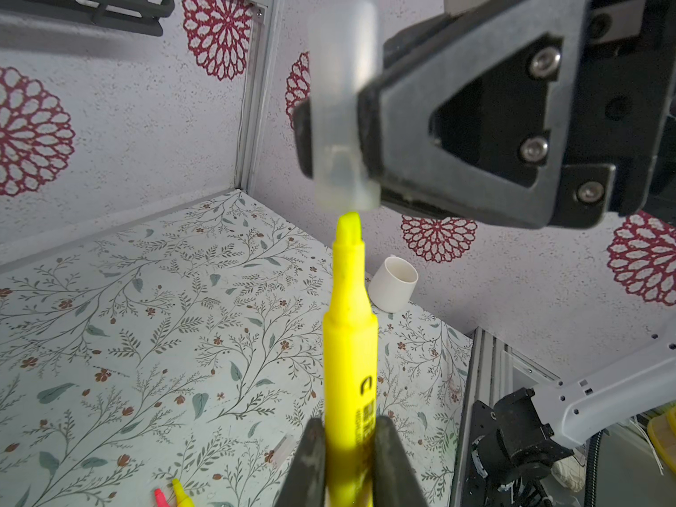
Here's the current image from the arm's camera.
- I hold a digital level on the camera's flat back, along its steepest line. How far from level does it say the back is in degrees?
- 56 degrees
